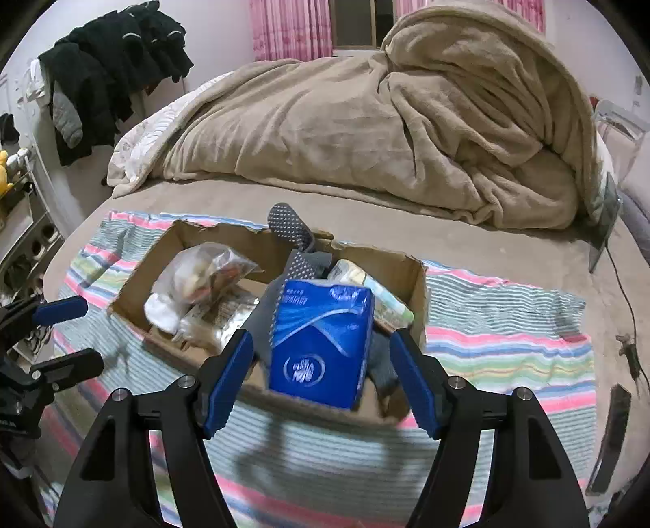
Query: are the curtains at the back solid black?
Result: no, they're pink.
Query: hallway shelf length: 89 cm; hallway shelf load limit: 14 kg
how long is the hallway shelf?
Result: the hallway shelf is 89 cm long.
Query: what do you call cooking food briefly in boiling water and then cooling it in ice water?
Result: blanching
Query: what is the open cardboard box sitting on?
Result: a striped cloth on the bed
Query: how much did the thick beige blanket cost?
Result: i can't tell its price from the photo.
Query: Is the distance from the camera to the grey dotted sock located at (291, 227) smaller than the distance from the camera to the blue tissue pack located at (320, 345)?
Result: no
